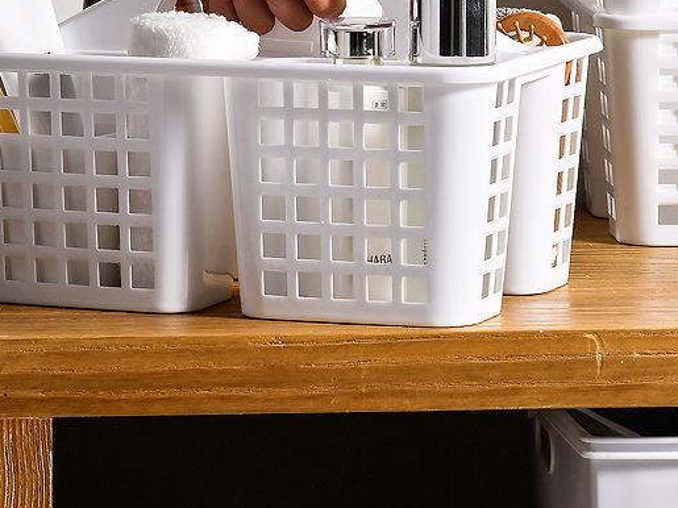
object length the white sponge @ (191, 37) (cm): 7.1
